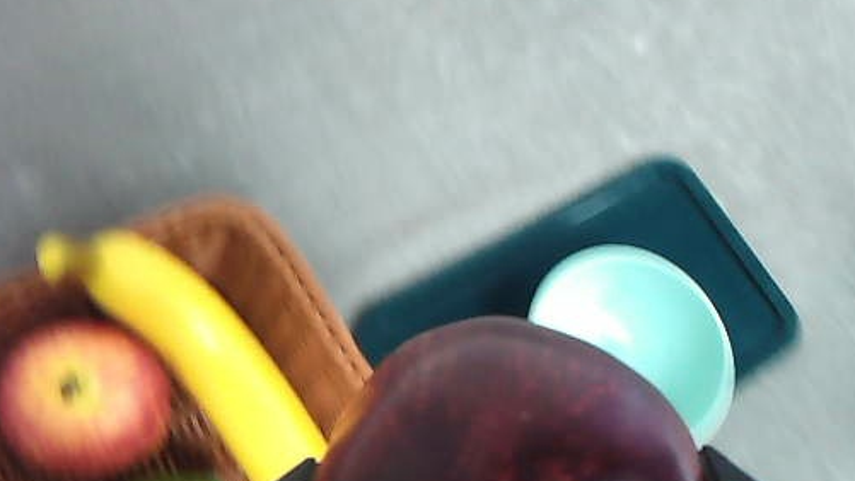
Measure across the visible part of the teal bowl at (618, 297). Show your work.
True size ≈ 12.3 cm
Edges: (561, 261), (733, 390)
Apparent size = √((733 − 561)² + (390 − 261)²) = 215 px
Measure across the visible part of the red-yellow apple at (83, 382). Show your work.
True size ≈ 6.9 cm
Edges: (83, 321), (83, 476)
Apparent size = 476 − 321 = 155 px
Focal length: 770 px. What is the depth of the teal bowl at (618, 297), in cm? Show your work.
Distance from the camera = focal length × true size ÷ apparent size = 770 × 12.3 ÷ 215 = 44.1 cm
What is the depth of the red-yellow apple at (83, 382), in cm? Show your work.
Distance from the camera = focal length × true size ÷ apparent size = 770 × 6.9 ÷ 155 = 34.3 cm
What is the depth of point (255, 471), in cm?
36.7
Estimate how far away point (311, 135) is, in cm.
49.5
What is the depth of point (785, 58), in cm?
62.2
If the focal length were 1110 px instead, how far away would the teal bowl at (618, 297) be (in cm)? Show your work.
Distance from the camera = focal length × true size ÷ apparent size = 1110 × 12.3 ÷ 215 = 63.5 cm
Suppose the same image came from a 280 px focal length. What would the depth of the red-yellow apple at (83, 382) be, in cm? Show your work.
Distance from the camera = focal length × true size ÷ apparent size = 280 × 6.9 ÷ 155 = 12.5 cm
